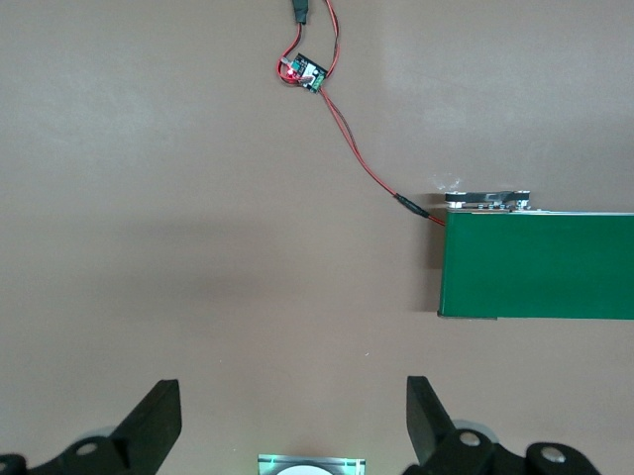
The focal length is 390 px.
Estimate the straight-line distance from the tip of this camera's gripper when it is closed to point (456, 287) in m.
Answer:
0.42

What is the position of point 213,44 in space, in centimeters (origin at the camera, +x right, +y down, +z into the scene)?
(-15.1, -28.1, 54.1)

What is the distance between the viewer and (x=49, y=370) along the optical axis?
676mm

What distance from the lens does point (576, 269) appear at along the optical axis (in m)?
0.52

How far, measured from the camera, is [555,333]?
614 millimetres

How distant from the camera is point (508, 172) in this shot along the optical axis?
0.56 metres

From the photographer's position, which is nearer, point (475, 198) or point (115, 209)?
point (475, 198)

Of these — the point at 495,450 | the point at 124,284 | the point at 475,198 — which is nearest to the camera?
the point at 495,450

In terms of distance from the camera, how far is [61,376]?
0.68 m

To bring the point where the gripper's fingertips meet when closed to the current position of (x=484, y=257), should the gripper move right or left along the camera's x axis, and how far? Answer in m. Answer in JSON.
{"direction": "right", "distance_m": 0.236}

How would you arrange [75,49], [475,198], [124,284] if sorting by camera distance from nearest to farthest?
[475,198]
[75,49]
[124,284]

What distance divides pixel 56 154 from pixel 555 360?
0.86 meters

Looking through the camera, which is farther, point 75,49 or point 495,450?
point 75,49

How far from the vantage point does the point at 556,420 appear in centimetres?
64.9

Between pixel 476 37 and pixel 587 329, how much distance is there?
1.577 ft

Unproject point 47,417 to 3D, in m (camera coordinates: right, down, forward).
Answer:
(-0.501, 0.322, 0.698)

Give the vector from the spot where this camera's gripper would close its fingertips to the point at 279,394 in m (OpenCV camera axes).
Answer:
(-0.059, 0.202, 0.499)

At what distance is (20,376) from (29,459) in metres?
0.17

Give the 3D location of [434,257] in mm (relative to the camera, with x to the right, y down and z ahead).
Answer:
(178, 25, 596)

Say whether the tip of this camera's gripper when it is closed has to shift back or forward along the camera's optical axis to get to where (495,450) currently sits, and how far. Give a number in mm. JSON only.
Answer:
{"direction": "back", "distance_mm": 63}

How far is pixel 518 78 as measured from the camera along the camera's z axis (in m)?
0.53

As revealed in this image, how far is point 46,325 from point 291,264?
443 millimetres

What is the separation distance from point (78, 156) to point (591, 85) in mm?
757

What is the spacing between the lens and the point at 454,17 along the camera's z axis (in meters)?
0.52

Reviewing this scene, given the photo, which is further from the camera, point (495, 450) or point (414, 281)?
point (414, 281)

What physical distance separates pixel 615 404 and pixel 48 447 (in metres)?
1.01

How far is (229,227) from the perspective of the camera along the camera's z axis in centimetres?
60.2
